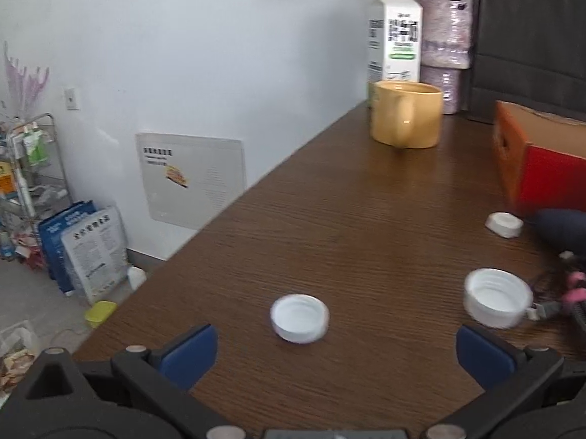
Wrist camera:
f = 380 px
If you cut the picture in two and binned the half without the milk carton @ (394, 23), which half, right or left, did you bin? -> left
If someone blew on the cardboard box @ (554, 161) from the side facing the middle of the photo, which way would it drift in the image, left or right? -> right
